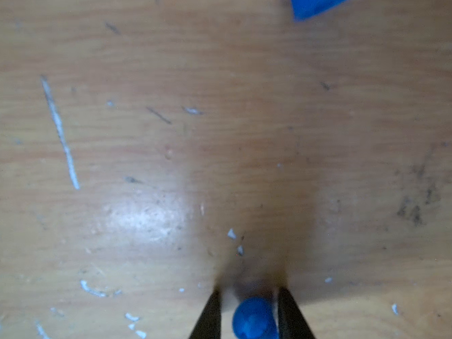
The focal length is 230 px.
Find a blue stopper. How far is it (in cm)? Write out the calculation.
Location: (253, 321)
Edges: (235, 335), (276, 325)
Apparent size = √((276 - 235)² + (335 - 325)²) = 42 px
Real size ≈ 1.5 cm
Depth = focal length × real size / apparent size = 230 × 1.5 / 42 = 8.2 cm
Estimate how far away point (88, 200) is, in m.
0.075
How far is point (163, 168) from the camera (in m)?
0.071
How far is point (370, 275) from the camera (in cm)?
8.7
